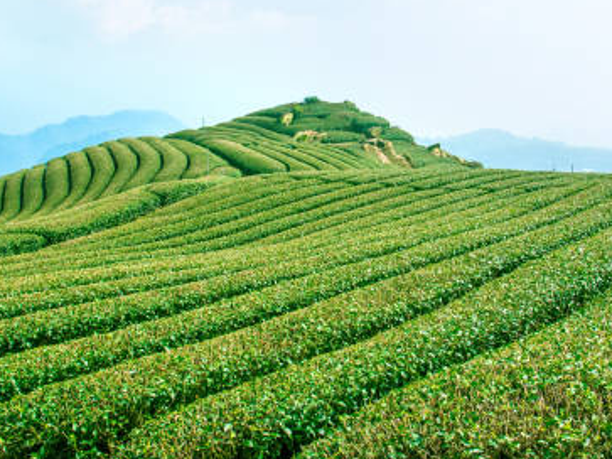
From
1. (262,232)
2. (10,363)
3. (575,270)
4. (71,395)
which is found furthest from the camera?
(262,232)

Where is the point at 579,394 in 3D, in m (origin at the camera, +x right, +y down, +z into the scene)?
(5.57, 3.35, 9.21)

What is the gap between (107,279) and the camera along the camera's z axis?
28.0 metres

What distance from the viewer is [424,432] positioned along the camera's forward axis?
878cm

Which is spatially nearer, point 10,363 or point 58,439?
point 58,439

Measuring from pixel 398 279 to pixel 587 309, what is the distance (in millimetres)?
7837

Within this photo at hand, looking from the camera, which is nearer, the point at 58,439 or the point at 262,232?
the point at 58,439

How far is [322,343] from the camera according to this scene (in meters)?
15.7

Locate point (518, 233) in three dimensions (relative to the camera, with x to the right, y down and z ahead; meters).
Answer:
(13.88, 0.28, 29.85)

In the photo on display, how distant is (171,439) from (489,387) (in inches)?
277

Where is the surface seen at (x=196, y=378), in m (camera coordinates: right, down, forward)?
(-2.99, 4.14, 13.45)

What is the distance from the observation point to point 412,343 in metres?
13.9

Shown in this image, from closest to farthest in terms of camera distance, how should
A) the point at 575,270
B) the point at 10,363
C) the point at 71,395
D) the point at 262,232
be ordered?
the point at 71,395
the point at 10,363
the point at 575,270
the point at 262,232

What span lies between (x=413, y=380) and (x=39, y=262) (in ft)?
105

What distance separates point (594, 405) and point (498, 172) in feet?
188

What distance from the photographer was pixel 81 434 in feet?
38.7

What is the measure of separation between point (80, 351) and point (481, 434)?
13180mm

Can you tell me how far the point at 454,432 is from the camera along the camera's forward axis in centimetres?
856

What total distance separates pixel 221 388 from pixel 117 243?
32568mm

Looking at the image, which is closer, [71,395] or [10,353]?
[71,395]

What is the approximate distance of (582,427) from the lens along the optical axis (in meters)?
7.95

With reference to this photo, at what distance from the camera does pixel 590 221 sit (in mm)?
29309

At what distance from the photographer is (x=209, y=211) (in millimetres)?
51967
